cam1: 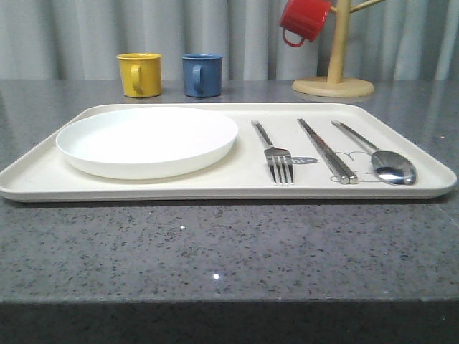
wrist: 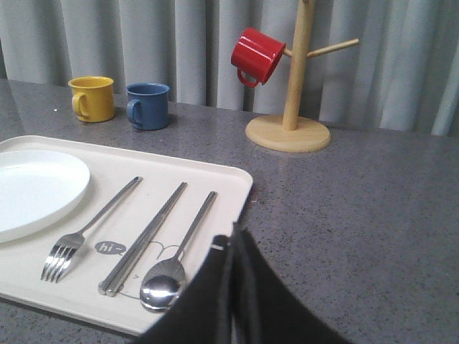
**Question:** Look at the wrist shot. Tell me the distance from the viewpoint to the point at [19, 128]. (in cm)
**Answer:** Maybe 60.0 cm.

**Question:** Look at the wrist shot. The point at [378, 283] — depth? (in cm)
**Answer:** About 32.6 cm from the camera.

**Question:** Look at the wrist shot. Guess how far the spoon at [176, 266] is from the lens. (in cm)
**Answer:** Around 31.7 cm.

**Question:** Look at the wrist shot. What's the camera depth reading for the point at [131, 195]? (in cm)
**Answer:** 43.2 cm from the camera.

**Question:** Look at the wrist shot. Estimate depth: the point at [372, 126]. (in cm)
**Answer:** Its depth is about 70.0 cm.

